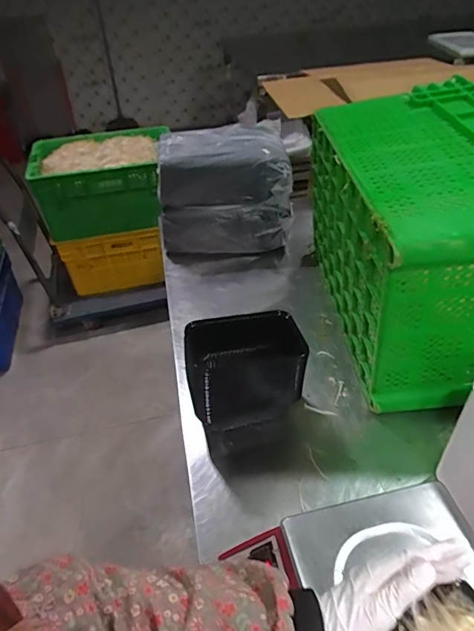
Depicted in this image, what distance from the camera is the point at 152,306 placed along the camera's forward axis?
84.20 inches

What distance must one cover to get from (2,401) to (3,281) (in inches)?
21.18

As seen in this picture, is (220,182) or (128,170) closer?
(220,182)

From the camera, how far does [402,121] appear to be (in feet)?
2.864

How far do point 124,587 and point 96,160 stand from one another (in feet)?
6.108

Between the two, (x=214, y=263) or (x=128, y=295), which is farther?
(x=128, y=295)

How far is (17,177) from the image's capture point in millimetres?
1783

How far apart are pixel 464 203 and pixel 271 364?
1.166 ft

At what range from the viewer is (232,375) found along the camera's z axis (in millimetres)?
730

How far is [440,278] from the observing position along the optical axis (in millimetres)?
629

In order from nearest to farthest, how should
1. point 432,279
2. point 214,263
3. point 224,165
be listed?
1. point 432,279
2. point 224,165
3. point 214,263

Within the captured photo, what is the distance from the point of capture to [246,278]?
3.837ft

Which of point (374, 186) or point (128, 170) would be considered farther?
point (128, 170)

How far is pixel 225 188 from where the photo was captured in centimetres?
110.2

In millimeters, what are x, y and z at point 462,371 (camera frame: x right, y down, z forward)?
(374, 93, 757)

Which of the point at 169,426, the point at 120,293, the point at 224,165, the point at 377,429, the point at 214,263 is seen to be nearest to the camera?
the point at 377,429

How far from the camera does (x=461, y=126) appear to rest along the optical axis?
798 mm

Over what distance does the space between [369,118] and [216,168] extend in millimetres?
356

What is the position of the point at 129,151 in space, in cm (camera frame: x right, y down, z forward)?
(-47.2, -72.3, 200.4)

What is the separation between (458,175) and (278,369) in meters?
0.394

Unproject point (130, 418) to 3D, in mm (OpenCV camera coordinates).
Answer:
(-412, 398, 1764)

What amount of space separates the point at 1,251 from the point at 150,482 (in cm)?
126.0

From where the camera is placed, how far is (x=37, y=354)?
79.26 inches
